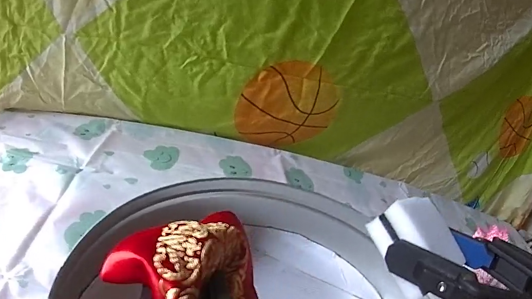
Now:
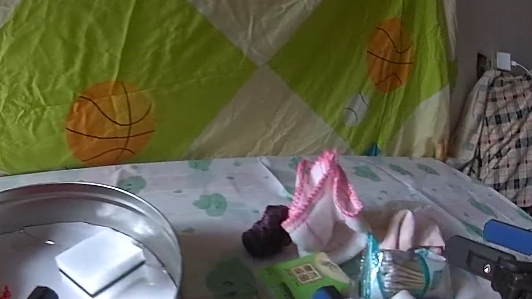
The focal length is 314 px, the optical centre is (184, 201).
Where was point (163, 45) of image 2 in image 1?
[371, 48]
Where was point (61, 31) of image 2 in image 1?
out of view
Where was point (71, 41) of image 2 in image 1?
[282, 1]
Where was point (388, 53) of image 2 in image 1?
[518, 125]
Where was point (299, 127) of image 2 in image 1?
[435, 165]
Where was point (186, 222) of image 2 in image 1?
hidden
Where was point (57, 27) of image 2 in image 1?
out of view
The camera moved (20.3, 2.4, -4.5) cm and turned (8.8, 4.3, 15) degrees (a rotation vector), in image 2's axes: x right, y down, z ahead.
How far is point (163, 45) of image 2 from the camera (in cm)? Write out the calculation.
In image 1: (371, 48)
Lens distortion: too large to triangulate
Estimated depth ~ 42.7 cm
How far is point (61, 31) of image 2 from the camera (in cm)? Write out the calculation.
In image 1: out of view, so can't triangulate
Estimated depth ~ 39.2 cm
